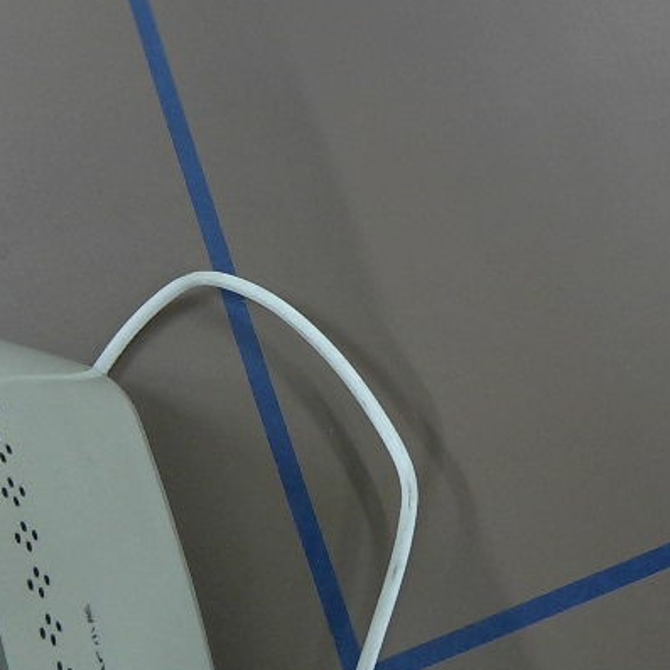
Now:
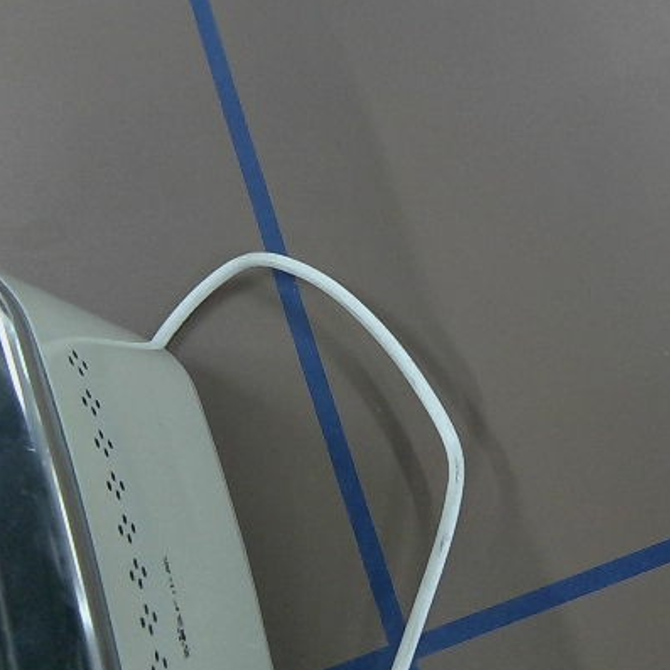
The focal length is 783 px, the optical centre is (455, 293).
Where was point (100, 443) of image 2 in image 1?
[9, 491]
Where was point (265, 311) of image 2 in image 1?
[212, 330]
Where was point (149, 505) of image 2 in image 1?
[69, 552]
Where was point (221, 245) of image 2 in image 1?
[166, 263]
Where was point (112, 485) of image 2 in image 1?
[21, 536]
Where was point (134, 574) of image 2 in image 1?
[45, 631]
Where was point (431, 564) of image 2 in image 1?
[384, 593]
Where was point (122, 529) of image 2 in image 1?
[32, 583]
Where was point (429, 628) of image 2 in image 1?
[384, 657]
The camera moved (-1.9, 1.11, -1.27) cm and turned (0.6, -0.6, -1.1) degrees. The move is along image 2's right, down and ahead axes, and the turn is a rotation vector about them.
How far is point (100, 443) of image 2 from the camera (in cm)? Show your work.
In image 1: (9, 491)
Lens distortion: small
Corrected for the turn = (9, 491) rotated by (-0.6, 0.6, 1.1) degrees = (15, 490)
Shift in x = 15 - 100 = -85 px
Pixels from centre = 15 - 455 = -440 px
Depth = (focal length × move right - pixels from centre × move ahead) / shift = (783 × (-1.9) - (-440) × (-1.27)) / (-85) = (-1487.7 - 558.8) / (-85) = -2046.5 / (-85) = 24.1 cm
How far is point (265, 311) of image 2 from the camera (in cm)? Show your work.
In image 1: (212, 330)
Lens distortion: small
Corrected for the turn = (212, 330) rotated by (-0.6, 0.6, 1.1) degrees = (220, 334)
Shift in x = 220 - 265 = -45 px
Pixels from centre = 220 - 455 = -235 px
Depth = (focal length × move right - pixels from centre × move ahead) / shift = (783 × (-1.9) - (-235) × (-1.27)) / (-45) = (-1487.7 - 298.45) / (-45) = -1786.15 / (-45) = 39.7 cm
